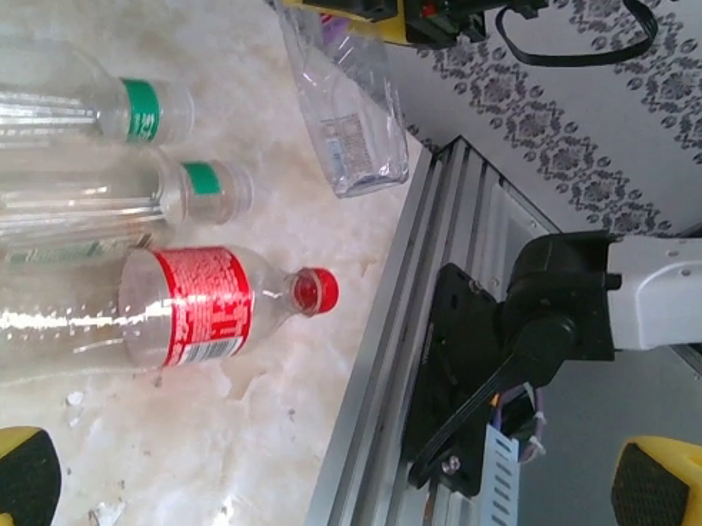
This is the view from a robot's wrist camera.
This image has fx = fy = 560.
[request] Distance of the surface at (x=113, y=32) from the lens in cm? Tell me briefly.
[reply] Roughly 39.9 centimetres.
[request] Which one is less deep in the scene, the surface at (x=145, y=227) or the surface at (x=449, y=400)? Answer in a sentence.
[reply] That would be the surface at (x=145, y=227).
[request] Where along the depth axis is the surface at (x=452, y=53), counting from the camera in cm? Tell me briefly.
[reply] Somewhere near 60.9 centimetres.
[request] In this picture, how far from the camera is the red-labelled bottle @ (x=190, y=309) in cm? Answer in a sentence.
[reply] The camera is 26.7 centimetres from the red-labelled bottle @ (x=190, y=309).
[request] I want to know how far the surface at (x=329, y=65) is from the camera. In cm, please. Answer in a sentence.
[reply] Its depth is about 31.9 centimetres.
[request] Depth to the surface at (x=219, y=353), please. In cm, please. Tell me briefly.
[reply] Roughly 29.1 centimetres from the viewpoint.
[request] Compute the depth of the surface at (x=218, y=425) in camera coordinates. In cm, please. Answer in a sentence.
[reply] It's about 31.3 centimetres away.
[request] The surface at (x=145, y=227) is how far from the red-labelled bottle @ (x=190, y=309) in cm? Tell me briefly.
[reply] Looks like 6.3 centimetres.
